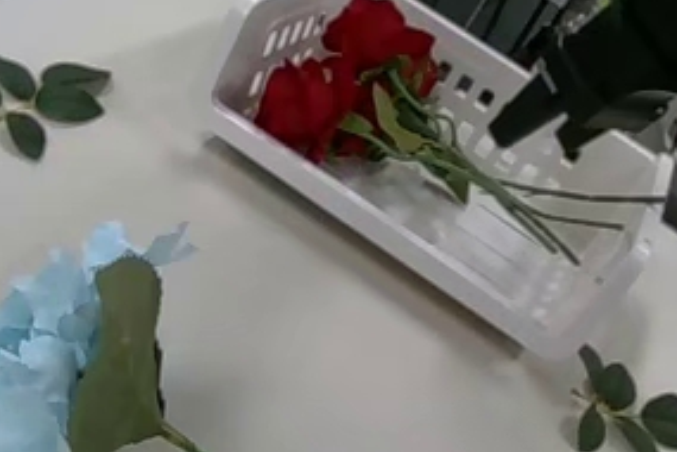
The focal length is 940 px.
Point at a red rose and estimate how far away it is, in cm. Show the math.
Position in the image: (367, 29)
Edge pixels: (354, 68), (401, 14)
Apparent span = √((401 - 354)² + (68 - 14)²) = 72 px
Physical span ≈ 6.4 cm
Depth = focal length × physical span / apparent span = 940 × 6.4 / 72 = 83.6 cm
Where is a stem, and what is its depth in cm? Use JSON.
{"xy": [176, 438], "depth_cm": 45.3}
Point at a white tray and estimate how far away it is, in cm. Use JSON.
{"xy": [276, 20], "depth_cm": 77.8}
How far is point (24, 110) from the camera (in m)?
0.682
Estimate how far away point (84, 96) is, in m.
0.719
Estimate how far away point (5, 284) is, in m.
0.545
